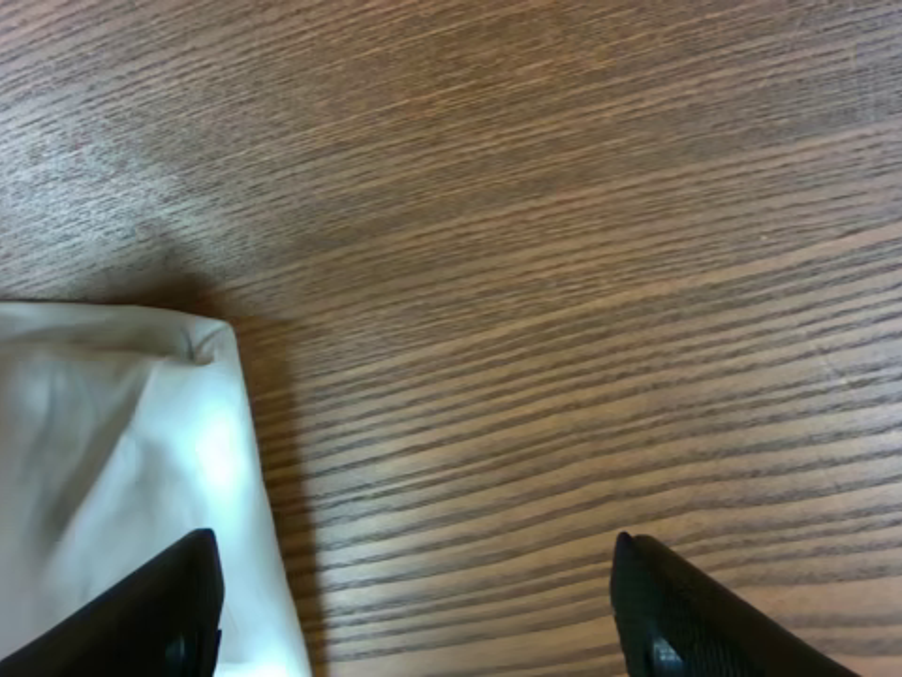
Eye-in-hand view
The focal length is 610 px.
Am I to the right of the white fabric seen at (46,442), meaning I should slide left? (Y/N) Y
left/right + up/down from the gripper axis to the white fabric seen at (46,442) Left: 12.5 cm, then down: 4.2 cm
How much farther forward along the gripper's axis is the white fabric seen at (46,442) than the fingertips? About 9.1 cm
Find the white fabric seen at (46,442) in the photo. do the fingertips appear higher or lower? Lower
